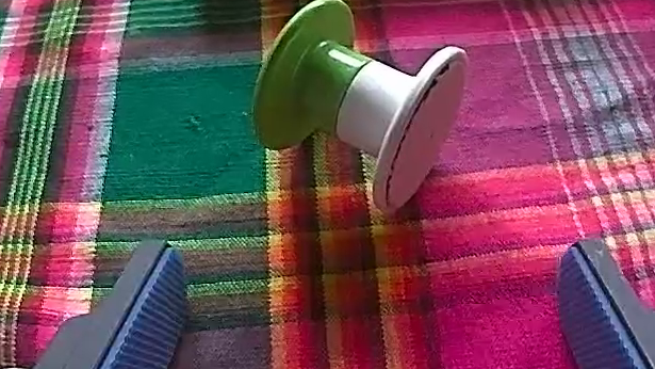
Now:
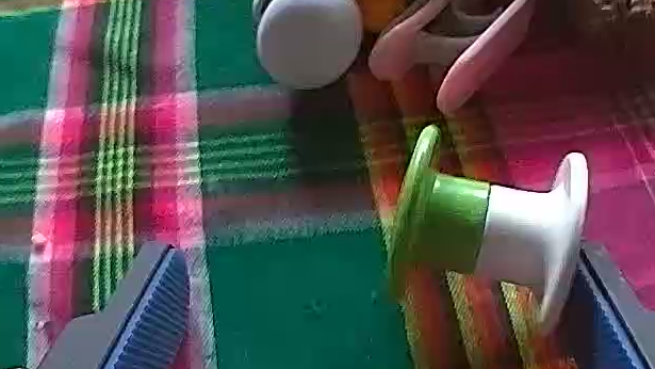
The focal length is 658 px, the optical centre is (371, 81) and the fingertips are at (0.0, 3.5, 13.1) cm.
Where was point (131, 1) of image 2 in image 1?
out of view
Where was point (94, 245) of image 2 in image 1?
[34, 76]
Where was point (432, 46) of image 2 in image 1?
out of view
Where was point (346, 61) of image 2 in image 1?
out of view
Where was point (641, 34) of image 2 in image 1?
out of view
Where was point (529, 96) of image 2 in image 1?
out of view
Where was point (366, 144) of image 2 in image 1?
[264, 3]
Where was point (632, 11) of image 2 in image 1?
out of view
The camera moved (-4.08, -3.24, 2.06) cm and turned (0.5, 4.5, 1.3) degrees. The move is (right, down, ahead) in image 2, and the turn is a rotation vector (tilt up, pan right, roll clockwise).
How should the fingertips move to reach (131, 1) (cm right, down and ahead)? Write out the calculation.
Match in image 1: out of view, so can't triangulate
Depth ≈ 17.3 cm
Right of the camera ≈ -6.7 cm
Down from the camera ≈ -2.2 cm
From the fingertips = (right, down, depth) - fingertips = (-6.7, -2.2, 17.3) - (0.0, 3.5, 13.1) = (-6.7, -5.7, 4.2) cm
Would the fingertips close on that exact spot? no
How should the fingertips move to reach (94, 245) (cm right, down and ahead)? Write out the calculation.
Match in image 1: (34, 76)
Lens distortion: too large to triangulate
Depth ≈ 12.7 cm
Right of the camera ≈ -5.8 cm
Down from the camera ≈ 3.5 cm
From the fingertips = (right, down, depth) - fingertips = (-5.8, 3.5, 12.7) - (0.0, 3.5, 13.1) = (-5.8, 0.0, -0.4) cm
Would the fingertips close on that exact spot? no
